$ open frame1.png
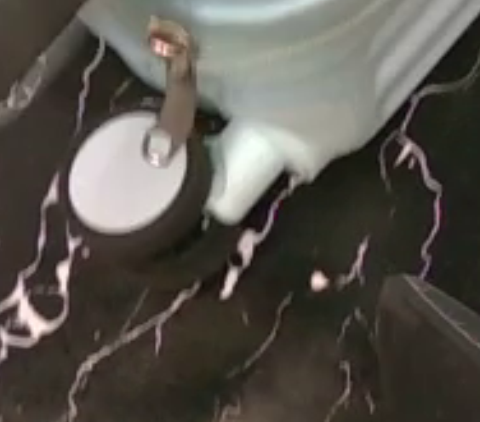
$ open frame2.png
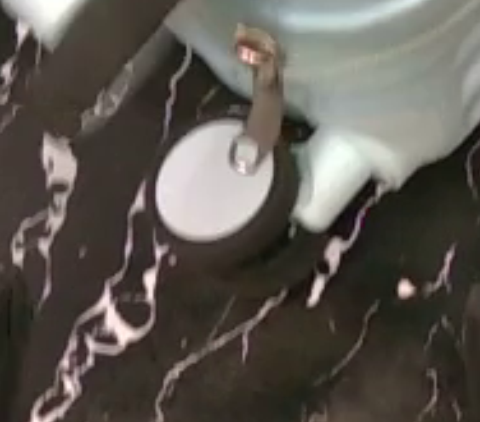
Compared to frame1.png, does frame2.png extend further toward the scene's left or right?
Left.
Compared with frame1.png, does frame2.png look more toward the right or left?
Left.
